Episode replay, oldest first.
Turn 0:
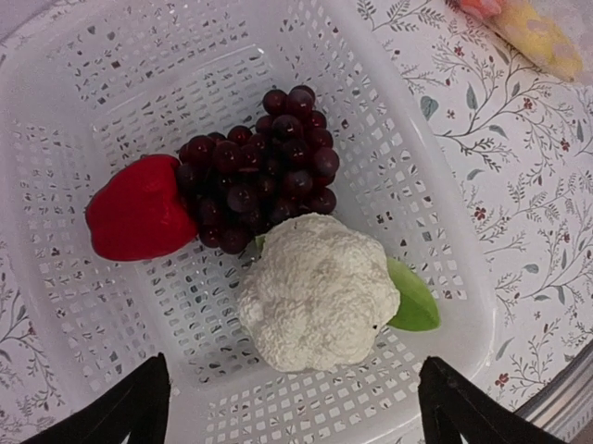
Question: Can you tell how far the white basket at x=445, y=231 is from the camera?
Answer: around 16.8 cm

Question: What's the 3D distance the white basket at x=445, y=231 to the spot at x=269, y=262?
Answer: around 10.2 cm

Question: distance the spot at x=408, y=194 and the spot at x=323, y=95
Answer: around 10.2 cm

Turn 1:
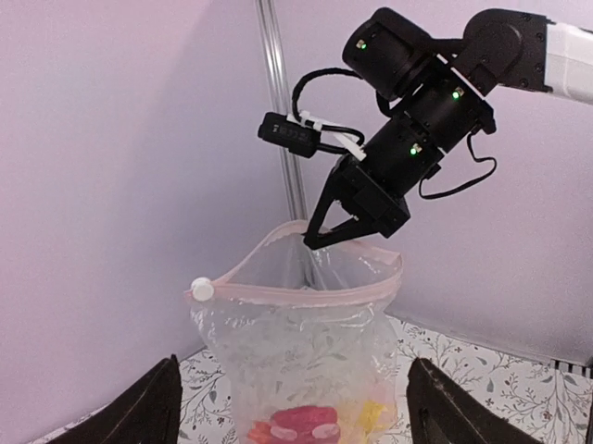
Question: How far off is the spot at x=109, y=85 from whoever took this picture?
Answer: around 44.3 cm

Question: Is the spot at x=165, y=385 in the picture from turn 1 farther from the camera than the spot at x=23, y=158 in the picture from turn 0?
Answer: no

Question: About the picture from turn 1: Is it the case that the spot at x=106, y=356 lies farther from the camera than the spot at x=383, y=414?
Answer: yes

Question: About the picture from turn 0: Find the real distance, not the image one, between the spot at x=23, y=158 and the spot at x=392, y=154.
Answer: around 25.8 cm

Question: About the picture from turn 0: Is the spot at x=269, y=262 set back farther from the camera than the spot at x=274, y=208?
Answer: no

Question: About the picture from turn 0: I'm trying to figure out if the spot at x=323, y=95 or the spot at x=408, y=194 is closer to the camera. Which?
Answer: the spot at x=408, y=194

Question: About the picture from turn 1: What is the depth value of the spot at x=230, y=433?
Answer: around 41.4 cm

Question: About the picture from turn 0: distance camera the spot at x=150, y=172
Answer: around 19.2 cm

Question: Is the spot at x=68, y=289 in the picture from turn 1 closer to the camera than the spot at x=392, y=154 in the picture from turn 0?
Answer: no

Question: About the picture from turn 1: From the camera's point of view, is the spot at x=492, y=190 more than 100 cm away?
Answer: no

